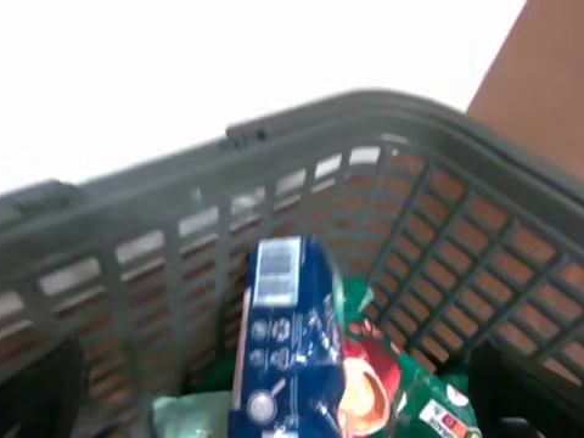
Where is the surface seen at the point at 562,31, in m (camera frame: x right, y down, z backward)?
(0.454, -0.316, -0.676)

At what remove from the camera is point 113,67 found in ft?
0.998

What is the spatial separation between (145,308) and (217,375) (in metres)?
0.111

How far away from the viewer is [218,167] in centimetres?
21.8

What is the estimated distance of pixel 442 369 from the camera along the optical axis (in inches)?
13.56

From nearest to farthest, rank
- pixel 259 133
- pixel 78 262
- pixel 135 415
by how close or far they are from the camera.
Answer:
pixel 78 262
pixel 259 133
pixel 135 415

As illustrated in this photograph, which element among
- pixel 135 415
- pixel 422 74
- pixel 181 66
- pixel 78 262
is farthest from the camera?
pixel 422 74

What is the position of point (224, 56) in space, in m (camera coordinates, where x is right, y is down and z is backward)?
(-0.065, -0.155, -0.373)

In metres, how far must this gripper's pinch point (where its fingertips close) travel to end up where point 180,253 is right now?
0.159

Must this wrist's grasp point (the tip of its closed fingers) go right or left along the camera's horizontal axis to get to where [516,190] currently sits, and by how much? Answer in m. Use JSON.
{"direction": "right", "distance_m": 0.149}

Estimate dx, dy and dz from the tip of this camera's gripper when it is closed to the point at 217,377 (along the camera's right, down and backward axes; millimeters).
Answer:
(-57, 97, -227)

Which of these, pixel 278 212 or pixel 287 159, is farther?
pixel 278 212

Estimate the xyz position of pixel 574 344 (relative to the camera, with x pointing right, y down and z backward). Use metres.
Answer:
(0.188, 0.084, -0.268)

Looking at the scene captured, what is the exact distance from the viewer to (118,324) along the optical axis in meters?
0.238

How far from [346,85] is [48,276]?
0.454 m

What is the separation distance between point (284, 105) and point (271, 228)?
0.235m

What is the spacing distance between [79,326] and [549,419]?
22.2 cm

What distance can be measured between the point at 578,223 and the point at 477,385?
0.197 meters

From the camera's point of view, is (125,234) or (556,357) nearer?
(125,234)

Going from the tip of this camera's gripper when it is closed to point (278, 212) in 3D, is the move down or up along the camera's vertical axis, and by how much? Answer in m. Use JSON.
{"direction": "up", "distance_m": 0.039}

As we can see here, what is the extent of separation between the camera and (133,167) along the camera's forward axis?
0.640 ft

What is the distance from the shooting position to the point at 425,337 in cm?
35.4

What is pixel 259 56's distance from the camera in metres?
0.402

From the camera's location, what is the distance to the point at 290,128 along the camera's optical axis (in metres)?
0.248

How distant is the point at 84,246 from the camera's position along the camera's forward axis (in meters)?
0.186

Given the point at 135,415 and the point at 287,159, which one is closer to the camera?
the point at 287,159

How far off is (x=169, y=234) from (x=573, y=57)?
0.762 metres
